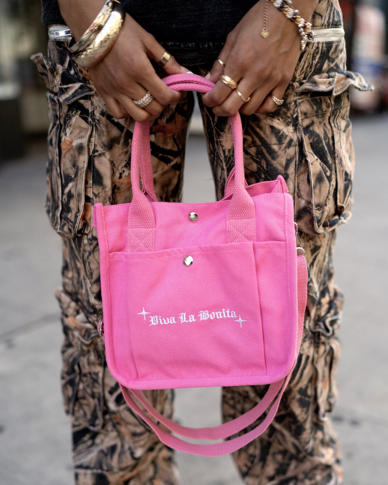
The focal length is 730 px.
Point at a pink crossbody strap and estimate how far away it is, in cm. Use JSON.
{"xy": [232, 423], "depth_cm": 88.4}
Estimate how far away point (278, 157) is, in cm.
83.3
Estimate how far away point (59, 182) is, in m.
0.88
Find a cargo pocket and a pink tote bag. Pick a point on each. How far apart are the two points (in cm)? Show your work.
Cargo pocket: at (68, 149), depth ≈ 85.9 cm
Pink tote bag: at (201, 292), depth ≈ 79.6 cm
Difference across the image ≈ 22.6 cm
Depth difference = 85.9 - 79.6 = 6.3 cm
Straight-line distance = √(difference across the image² + depth difference²) = √(22.6² + 6.3²) = 23.5 cm
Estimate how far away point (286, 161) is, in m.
0.83
